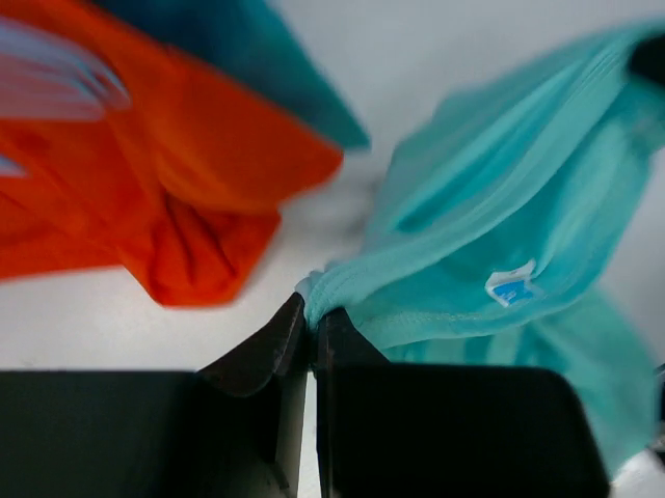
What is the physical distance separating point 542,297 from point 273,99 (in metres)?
0.20

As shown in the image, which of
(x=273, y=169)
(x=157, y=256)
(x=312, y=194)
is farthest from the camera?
(x=312, y=194)

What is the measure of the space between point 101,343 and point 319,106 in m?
0.32

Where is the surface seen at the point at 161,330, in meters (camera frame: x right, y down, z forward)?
(-0.169, 0.076, 0.409)

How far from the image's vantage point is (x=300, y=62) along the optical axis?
23.4 centimetres

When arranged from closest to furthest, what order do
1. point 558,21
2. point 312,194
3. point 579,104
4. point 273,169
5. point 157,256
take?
point 579,104 → point 273,169 → point 157,256 → point 312,194 → point 558,21

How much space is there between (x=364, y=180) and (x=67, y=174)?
28.9cm

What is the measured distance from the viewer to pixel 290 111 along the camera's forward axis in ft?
0.88

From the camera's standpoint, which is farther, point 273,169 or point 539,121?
point 273,169

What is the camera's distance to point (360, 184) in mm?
439

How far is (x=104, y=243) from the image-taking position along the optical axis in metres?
0.41

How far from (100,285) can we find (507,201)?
15.79 inches

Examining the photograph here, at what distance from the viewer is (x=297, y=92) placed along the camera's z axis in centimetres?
25.2

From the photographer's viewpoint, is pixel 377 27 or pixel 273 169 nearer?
pixel 273 169

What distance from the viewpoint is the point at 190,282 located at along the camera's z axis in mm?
400

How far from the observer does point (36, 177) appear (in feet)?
1.27

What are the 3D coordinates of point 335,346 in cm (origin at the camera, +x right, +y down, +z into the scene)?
(0.2, 2.1, 9.5)

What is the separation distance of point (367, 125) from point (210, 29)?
251 millimetres

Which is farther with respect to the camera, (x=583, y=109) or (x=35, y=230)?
(x=35, y=230)

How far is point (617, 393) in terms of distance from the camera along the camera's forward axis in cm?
40.5

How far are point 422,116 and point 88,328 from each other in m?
0.42

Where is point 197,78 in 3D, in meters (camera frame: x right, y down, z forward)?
(-0.058, -0.080, 0.181)

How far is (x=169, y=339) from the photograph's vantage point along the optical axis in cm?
40.8
